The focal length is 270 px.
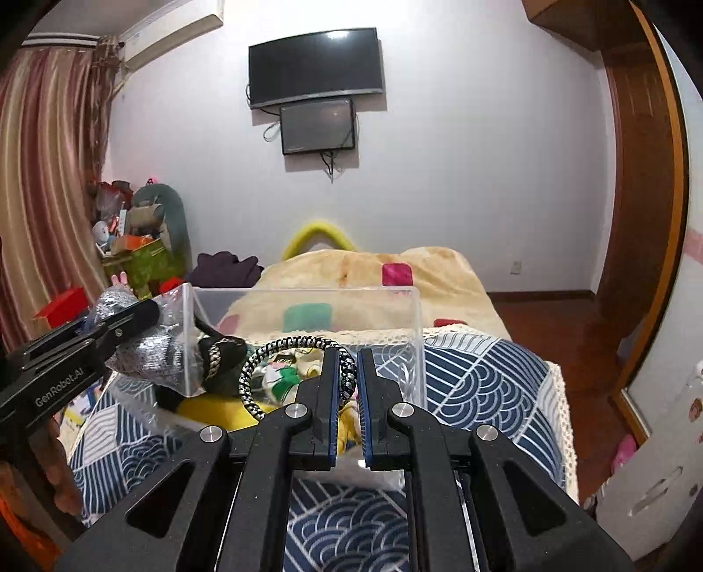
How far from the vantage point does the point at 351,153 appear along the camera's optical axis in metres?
1.363

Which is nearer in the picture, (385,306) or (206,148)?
(385,306)

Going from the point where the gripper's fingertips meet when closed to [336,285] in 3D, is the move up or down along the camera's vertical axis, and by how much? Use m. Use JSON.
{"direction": "up", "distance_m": 0.056}

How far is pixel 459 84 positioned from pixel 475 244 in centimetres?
99.2

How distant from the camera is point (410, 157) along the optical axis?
4.412 ft

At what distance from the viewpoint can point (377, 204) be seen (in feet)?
4.881

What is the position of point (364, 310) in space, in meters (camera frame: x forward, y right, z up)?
(0.263, 0.019, -0.017)

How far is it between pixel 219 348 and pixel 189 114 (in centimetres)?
182.9

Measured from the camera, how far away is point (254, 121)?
1293 mm

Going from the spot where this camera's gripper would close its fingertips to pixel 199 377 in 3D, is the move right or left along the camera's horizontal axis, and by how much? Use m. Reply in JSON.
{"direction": "left", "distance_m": 0.103}

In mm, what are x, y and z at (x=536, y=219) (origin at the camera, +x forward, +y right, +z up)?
(1405, 1255, 479)

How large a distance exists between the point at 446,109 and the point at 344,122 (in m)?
0.587

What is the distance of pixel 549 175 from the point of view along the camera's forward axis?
4.122ft

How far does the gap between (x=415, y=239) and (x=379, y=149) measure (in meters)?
0.570

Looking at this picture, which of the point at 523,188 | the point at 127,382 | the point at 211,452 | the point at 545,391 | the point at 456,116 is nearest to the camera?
the point at 211,452

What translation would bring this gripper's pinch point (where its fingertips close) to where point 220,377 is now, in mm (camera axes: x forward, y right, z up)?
(63, -99, -30)

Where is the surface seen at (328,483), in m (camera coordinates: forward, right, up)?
(0.168, -0.012, -0.143)

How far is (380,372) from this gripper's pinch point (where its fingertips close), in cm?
13.4

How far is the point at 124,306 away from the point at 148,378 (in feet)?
0.183

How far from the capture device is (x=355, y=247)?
63.72 inches

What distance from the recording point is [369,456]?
0.220ft

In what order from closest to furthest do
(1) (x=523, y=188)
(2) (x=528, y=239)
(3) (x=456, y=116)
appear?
1. (3) (x=456, y=116)
2. (1) (x=523, y=188)
3. (2) (x=528, y=239)

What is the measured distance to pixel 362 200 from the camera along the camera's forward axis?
148.3cm

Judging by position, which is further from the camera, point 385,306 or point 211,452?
point 385,306

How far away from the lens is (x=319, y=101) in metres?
1.177

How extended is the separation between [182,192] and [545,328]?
2.563 metres

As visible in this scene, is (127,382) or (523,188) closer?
(127,382)
